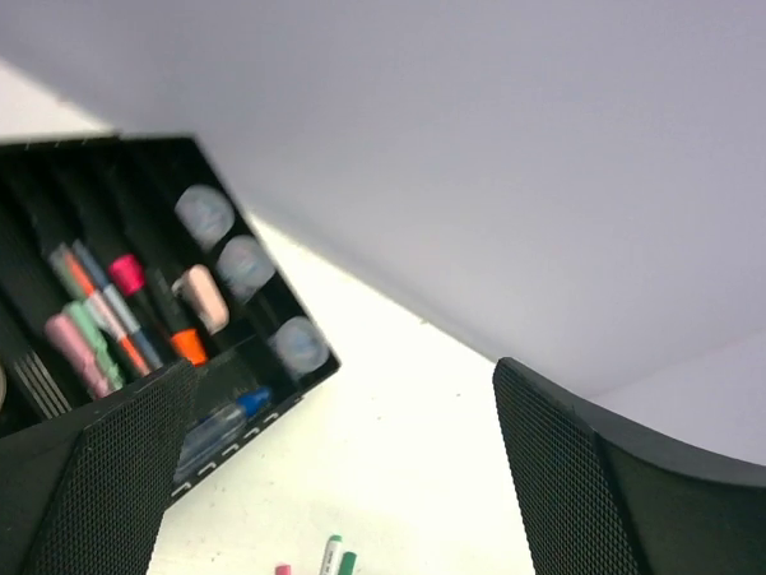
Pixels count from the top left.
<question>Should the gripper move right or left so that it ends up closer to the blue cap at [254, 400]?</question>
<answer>left</answer>
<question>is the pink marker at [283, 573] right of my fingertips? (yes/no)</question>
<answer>no</answer>
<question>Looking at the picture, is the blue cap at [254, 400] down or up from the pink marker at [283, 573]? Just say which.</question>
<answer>up</answer>
